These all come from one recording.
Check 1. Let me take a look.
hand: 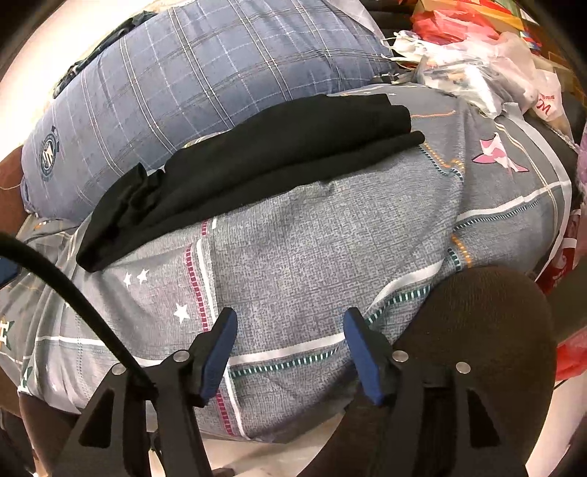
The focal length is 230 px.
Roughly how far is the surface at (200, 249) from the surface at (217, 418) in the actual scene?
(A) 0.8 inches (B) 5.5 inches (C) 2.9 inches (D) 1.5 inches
(B)
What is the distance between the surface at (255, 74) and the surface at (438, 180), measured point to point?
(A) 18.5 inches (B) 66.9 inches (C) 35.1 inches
(A)
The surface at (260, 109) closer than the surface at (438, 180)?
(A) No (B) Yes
(A)
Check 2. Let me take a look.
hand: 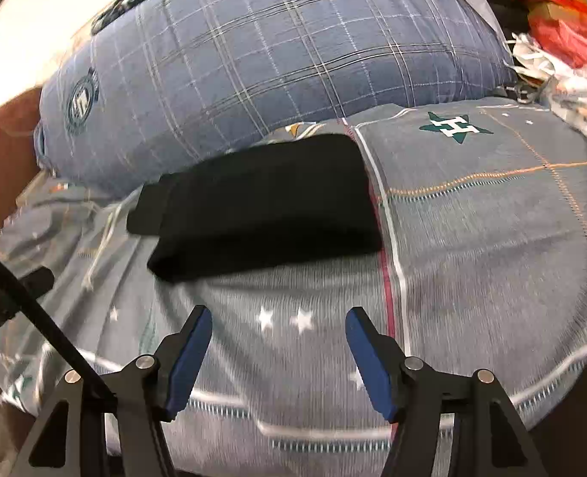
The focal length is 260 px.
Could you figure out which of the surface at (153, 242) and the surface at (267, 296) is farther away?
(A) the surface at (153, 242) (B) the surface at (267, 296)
(A)
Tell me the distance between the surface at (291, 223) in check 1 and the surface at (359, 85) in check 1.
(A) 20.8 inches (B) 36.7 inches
(A)
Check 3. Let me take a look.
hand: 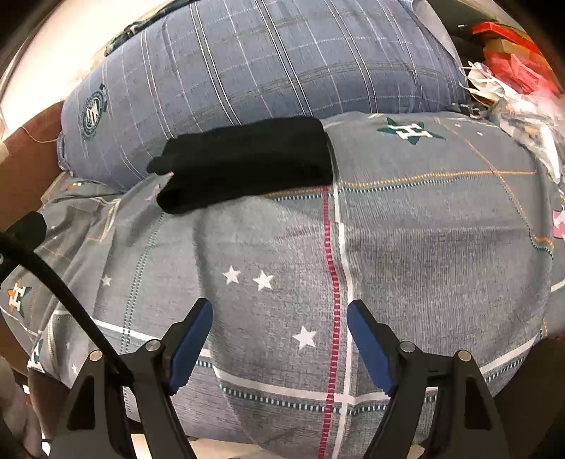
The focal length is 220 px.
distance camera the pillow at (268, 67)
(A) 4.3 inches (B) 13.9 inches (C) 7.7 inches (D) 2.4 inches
(B)
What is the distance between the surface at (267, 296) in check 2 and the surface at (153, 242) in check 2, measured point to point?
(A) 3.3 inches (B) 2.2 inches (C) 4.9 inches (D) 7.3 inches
(D)
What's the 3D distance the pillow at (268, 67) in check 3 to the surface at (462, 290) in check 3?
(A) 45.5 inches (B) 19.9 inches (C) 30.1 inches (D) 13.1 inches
(B)
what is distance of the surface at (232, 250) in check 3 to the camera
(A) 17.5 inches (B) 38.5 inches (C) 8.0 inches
(C)
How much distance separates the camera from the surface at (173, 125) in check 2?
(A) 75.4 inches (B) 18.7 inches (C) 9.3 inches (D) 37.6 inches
(B)
